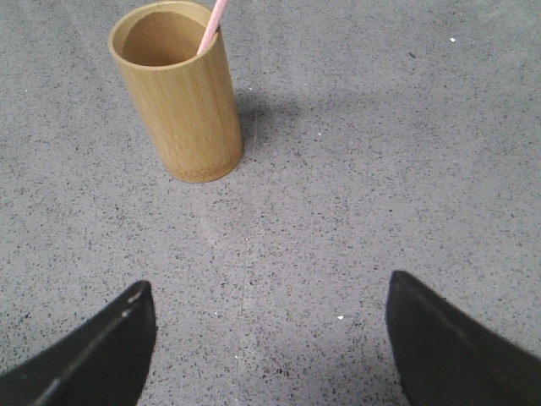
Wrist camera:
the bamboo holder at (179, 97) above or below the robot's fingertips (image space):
above
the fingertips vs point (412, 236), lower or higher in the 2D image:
lower
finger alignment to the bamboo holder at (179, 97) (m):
0.067 to the left, 0.031 up
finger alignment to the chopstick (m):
0.042 to the left, 0.078 up
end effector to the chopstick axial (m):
0.208
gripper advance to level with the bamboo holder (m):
0.200
